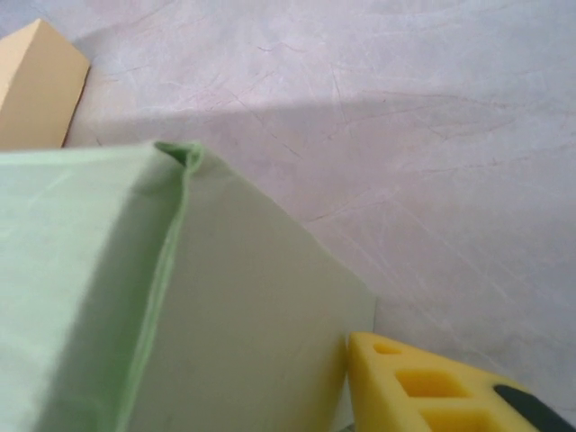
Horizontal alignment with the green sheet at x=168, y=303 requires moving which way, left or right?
Going by the photo, left.
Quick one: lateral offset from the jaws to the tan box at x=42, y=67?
163mm left, more or less.
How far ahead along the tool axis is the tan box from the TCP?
About 184mm, forward only.
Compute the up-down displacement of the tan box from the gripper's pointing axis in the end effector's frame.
Should be 59mm up.
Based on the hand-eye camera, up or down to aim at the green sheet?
Up, toward the green sheet.
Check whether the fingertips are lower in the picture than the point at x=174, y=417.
No.
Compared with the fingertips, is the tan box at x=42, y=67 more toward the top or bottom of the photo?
The tan box at x=42, y=67 is closer to the top edge than the fingertips.
